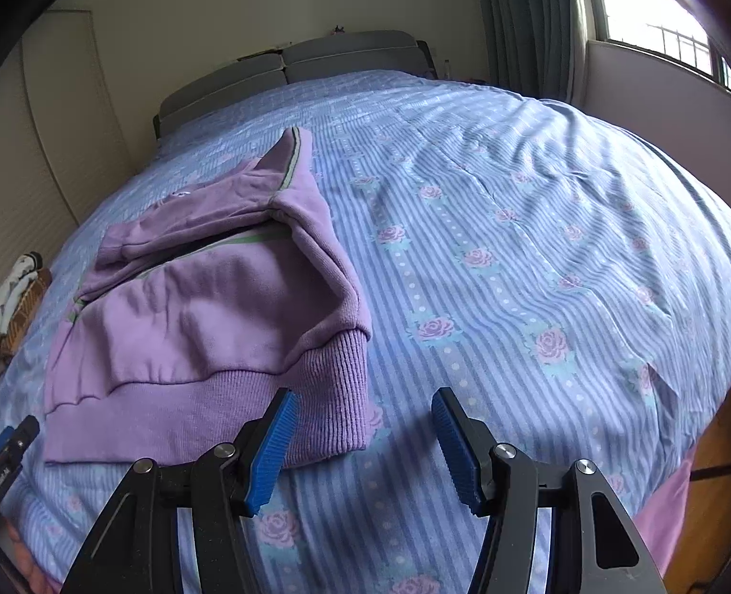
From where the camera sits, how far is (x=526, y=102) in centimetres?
55.3

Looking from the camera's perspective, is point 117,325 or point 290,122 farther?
point 290,122

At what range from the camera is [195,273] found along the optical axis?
0.668ft

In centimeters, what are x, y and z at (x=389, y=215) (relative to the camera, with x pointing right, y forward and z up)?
(1.9, 23.5, 6.7)

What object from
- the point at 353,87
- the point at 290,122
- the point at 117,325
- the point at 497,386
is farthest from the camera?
the point at 353,87

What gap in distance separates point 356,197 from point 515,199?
14.8 centimetres

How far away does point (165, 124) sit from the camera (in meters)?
1.362

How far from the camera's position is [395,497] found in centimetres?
10.1

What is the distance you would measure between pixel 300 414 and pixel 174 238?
223 millimetres

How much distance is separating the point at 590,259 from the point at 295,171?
265 millimetres

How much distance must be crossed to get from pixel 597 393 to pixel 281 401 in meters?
0.149

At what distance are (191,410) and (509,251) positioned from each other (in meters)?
0.234

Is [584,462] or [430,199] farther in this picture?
[430,199]

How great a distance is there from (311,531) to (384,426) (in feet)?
0.196

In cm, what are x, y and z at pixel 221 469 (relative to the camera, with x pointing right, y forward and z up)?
(-3.9, 6.3, -4.6)

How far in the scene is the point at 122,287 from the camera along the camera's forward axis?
20.8cm

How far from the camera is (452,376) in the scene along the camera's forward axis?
0.433 ft

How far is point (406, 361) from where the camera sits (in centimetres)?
14.4

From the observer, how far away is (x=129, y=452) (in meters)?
0.122

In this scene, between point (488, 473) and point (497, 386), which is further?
point (497, 386)

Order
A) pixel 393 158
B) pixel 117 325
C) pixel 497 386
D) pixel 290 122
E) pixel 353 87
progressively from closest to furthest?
pixel 497 386, pixel 117 325, pixel 393 158, pixel 290 122, pixel 353 87

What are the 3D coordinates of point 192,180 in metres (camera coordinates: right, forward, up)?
(-0.291, 0.410, 0.201)

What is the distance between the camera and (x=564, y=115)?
0.459m
